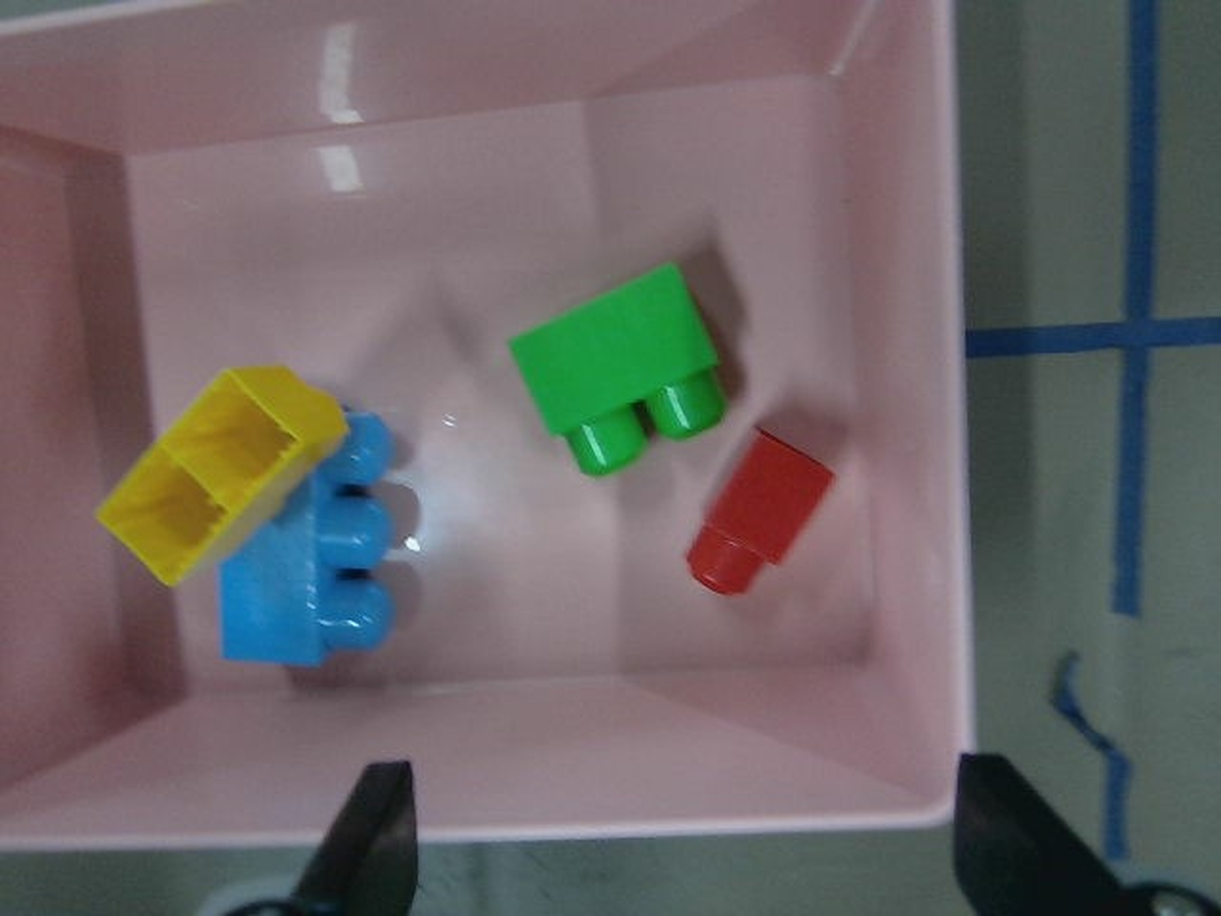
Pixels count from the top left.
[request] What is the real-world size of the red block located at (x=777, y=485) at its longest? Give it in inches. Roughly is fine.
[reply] Around 2 in, longest side.
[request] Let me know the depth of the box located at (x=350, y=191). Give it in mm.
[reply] Roughly 332 mm from the viewpoint.
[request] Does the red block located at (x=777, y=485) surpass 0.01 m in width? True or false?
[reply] true
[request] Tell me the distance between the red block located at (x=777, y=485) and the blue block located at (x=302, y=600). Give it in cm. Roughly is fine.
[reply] My estimate is 17 cm.
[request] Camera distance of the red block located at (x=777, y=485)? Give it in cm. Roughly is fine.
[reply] Maybe 31 cm.
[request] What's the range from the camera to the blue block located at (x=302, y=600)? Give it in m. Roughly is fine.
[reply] The depth is 0.32 m.
